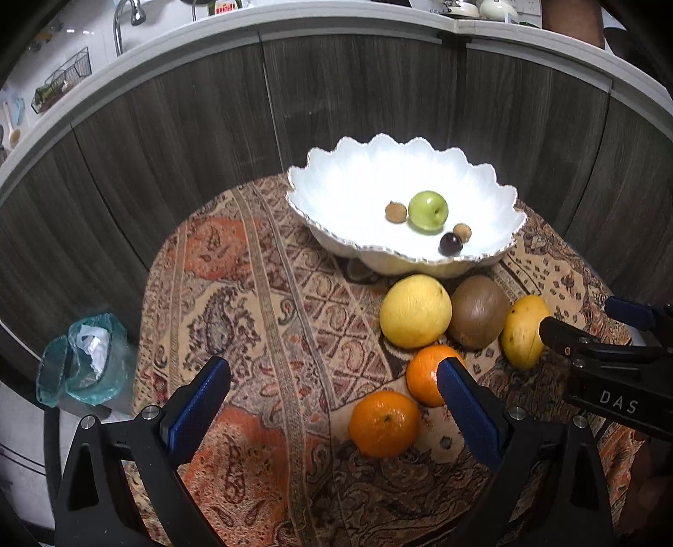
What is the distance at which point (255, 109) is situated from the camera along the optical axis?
1.261 ft

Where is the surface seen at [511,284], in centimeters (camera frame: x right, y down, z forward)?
(19.9, -0.2, 24.1)

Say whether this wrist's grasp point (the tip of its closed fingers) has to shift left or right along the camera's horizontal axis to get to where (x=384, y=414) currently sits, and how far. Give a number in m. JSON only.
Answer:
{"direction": "right", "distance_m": 0.032}

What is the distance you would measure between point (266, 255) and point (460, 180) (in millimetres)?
291

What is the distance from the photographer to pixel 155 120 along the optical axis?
0.314 meters

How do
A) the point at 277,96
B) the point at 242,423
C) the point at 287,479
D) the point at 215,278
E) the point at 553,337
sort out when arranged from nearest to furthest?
the point at 553,337 < the point at 287,479 < the point at 242,423 < the point at 215,278 < the point at 277,96

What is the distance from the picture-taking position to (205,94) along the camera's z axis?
32.4 cm

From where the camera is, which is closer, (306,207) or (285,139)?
(306,207)

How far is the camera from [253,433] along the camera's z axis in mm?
168

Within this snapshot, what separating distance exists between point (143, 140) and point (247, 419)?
498 millimetres

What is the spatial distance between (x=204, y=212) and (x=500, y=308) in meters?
0.422

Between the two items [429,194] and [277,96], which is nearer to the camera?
[429,194]

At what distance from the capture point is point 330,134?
18.65 inches

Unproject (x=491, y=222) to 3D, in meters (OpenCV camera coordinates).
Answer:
(0.195, -0.079, 0.272)

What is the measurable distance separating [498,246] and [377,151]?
23.9 cm

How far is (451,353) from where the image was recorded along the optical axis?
16.9cm

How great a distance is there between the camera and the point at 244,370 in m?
0.203

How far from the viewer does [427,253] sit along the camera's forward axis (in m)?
0.273

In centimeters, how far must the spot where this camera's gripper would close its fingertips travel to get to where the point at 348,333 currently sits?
9.3

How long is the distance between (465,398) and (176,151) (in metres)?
0.547

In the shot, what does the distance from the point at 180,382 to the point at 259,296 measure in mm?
117

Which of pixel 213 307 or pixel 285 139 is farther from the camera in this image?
pixel 285 139

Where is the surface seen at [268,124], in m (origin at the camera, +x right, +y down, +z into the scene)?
(-0.125, -0.309, 0.416)

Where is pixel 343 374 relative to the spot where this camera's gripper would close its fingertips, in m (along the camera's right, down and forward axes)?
(0.008, 0.036, 0.069)

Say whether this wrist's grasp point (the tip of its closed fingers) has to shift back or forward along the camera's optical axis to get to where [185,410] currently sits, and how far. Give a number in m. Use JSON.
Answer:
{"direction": "back", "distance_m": 0.063}

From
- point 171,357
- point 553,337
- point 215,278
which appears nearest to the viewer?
point 553,337

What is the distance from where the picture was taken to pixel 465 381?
3.33 inches
